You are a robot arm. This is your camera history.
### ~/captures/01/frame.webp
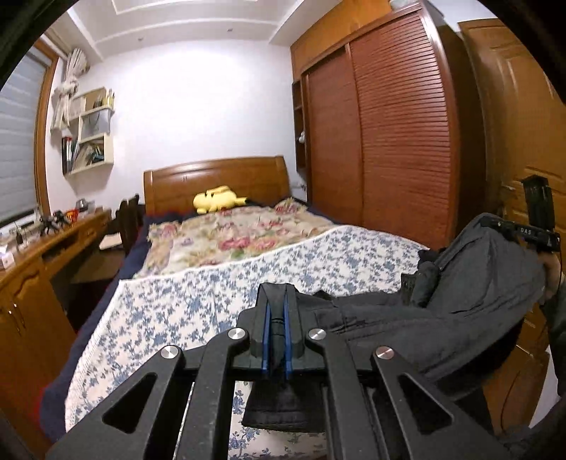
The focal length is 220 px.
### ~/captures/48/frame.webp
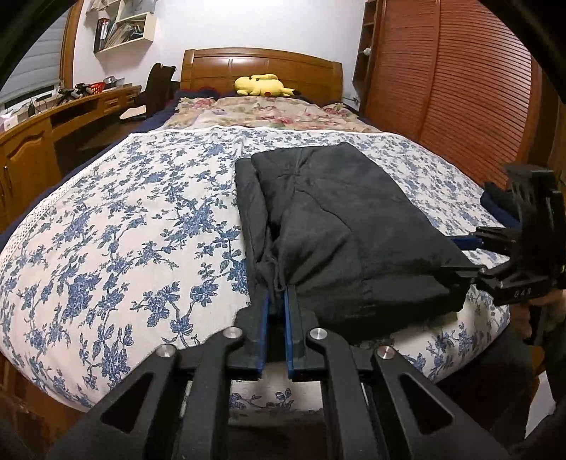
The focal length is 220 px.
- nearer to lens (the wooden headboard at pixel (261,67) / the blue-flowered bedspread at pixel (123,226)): The blue-flowered bedspread
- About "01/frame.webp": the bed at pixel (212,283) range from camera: 2.6 ft
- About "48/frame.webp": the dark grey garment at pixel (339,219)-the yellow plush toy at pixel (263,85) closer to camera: The dark grey garment
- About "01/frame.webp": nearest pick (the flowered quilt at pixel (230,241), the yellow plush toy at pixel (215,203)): The flowered quilt
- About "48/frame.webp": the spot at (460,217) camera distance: 1.4 ft
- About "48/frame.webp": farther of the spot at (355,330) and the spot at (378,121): The spot at (378,121)
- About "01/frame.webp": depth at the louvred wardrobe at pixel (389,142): 3.4 ft
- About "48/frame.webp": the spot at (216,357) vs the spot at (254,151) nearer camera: The spot at (216,357)
